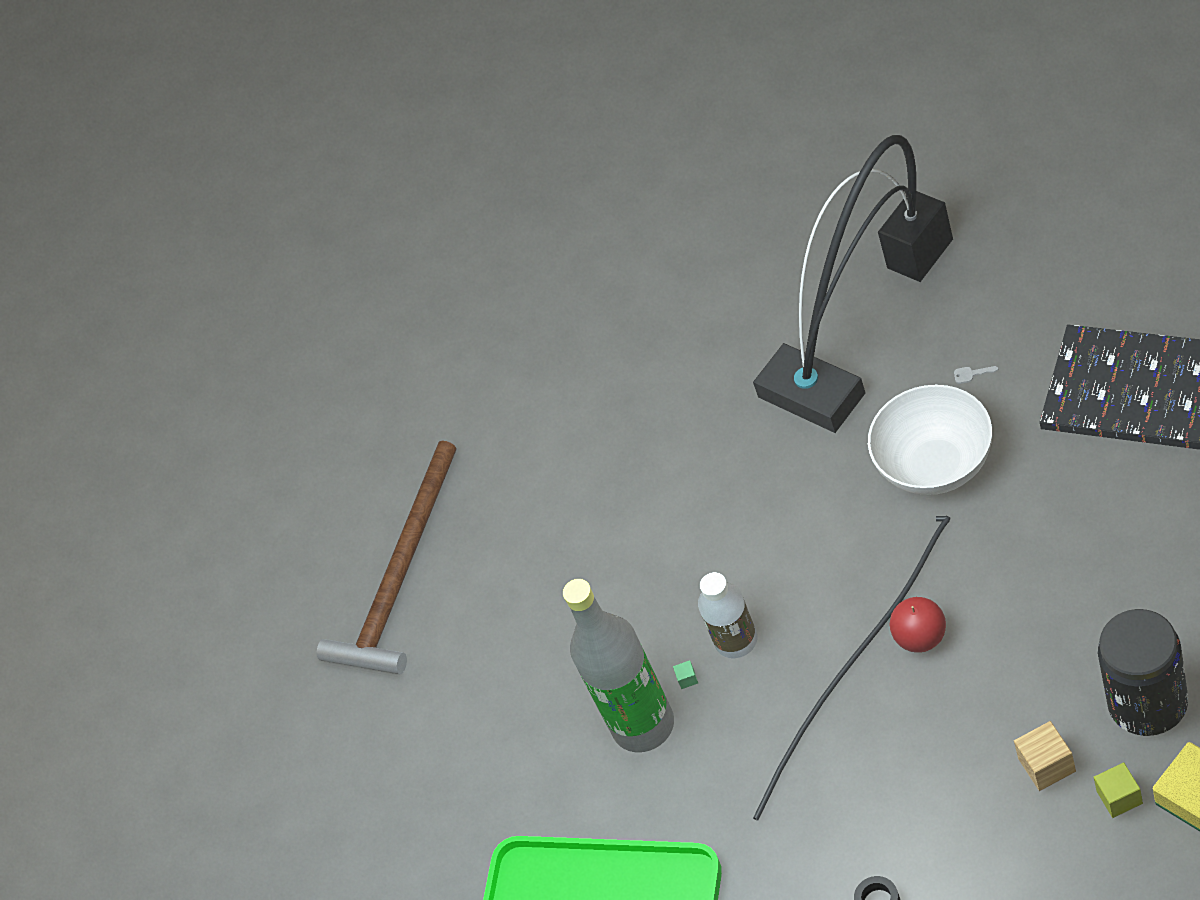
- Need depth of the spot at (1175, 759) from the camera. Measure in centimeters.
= 275
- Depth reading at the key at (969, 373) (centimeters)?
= 314
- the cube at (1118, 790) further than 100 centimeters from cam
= yes
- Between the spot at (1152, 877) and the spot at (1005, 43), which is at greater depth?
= spot at (1005, 43)
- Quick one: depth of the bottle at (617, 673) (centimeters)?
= 282
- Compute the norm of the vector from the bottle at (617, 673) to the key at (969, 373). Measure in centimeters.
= 64
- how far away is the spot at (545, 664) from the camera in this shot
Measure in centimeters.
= 306
